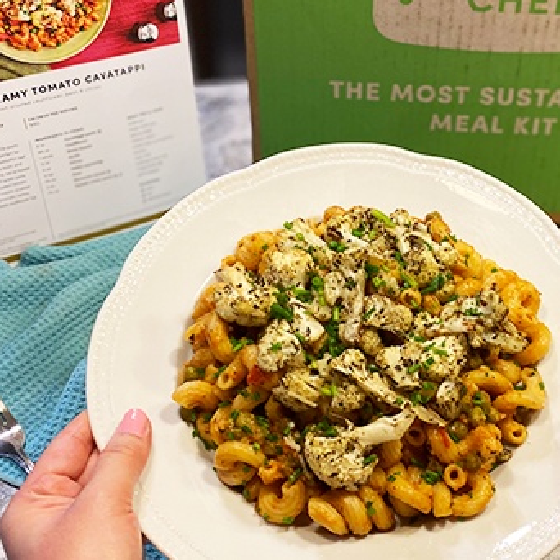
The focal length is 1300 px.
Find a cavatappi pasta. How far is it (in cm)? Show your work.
Pixel: (362, 370)
Endpoints: (179, 383), (546, 351)
Span in pixels = sqrt((546 - 179)^2 + (383 - 351)^2) = 368 px
True span: about 20.4 cm
Distance from the camera = focal length * true span / span in pixels = 1300 * 20.4 / 368 = 72.1 cm
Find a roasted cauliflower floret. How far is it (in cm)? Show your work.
Pixel: (351, 451)
Endpoints: (311, 472), (413, 418)
Span in pixels = sqrt((413 - 311)^2 + (472 - 418)^2) = 115 px
True span: about 6.0 cm
Distance from the camera = focal length * true span / span in pixels = 1300 * 6.0 / 115 = 67.8 cm
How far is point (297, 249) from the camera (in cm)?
76.5
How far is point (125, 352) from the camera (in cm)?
74.6
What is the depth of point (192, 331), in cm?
75.3
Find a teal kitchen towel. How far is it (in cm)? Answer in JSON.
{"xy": [5, 341], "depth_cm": 84.0}
